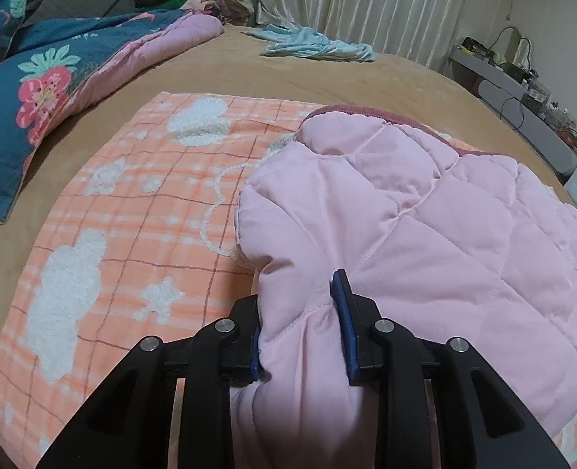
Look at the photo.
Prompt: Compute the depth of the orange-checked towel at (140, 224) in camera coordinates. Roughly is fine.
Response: 21 centimetres.

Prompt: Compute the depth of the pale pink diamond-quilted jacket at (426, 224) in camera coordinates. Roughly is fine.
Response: 13 centimetres.

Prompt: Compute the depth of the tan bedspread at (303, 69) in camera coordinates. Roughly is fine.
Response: 55 centimetres.

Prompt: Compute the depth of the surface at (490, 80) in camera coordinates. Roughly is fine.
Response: 127 centimetres.

